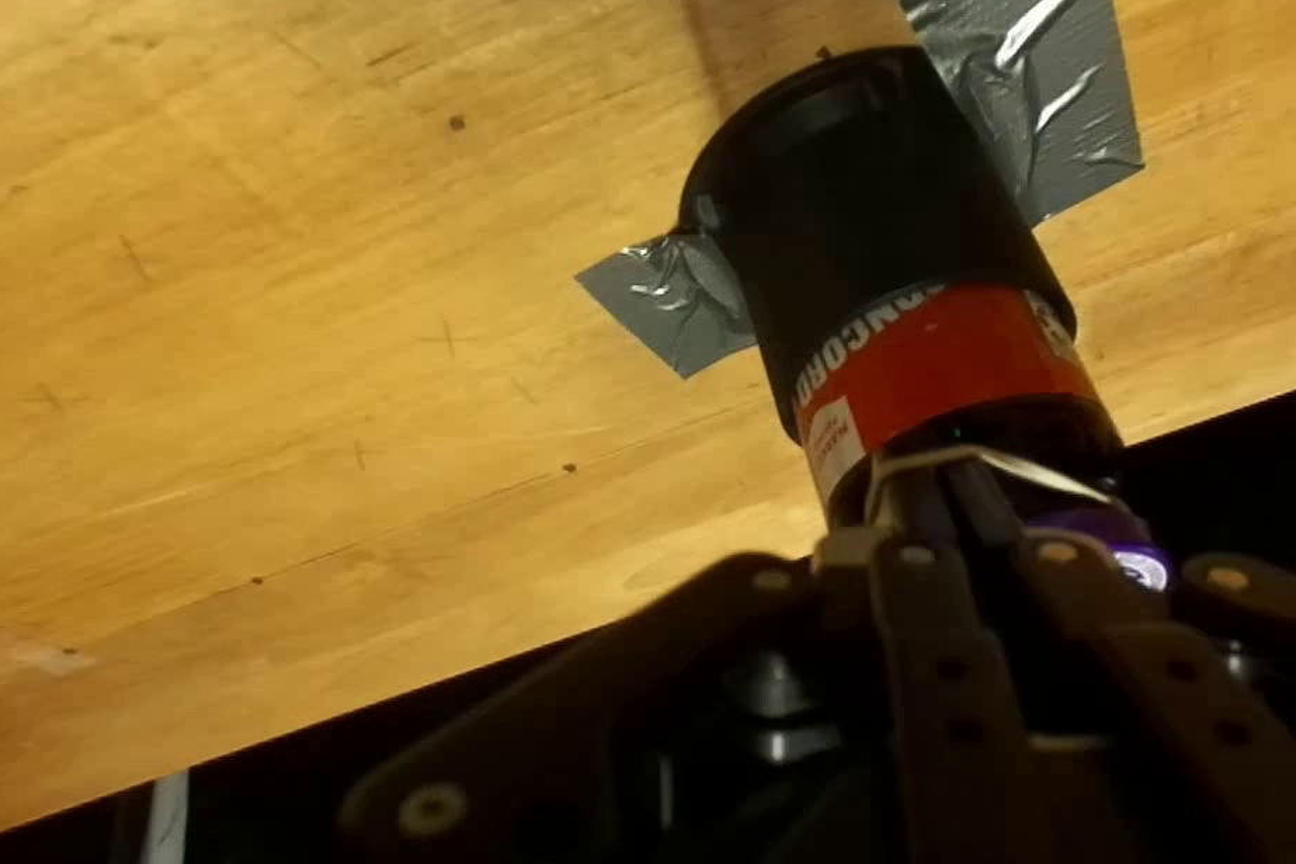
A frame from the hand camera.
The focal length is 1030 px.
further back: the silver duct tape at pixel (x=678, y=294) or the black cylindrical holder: silver duct tape
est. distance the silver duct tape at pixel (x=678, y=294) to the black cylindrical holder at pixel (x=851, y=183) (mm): 88
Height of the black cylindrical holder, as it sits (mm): 59
